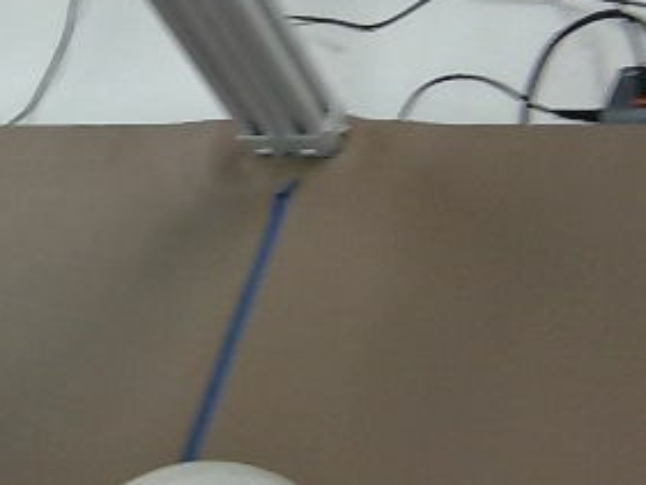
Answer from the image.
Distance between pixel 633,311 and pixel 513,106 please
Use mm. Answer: That's roughly 261 mm.
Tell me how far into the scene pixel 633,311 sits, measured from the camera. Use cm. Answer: Looks like 56 cm.
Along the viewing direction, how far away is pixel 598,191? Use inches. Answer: I'd say 24 in.
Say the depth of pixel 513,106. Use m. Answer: I'd say 0.79 m.
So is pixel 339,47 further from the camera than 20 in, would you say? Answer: Yep.
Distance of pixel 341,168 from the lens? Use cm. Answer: It's roughly 68 cm from the lens.
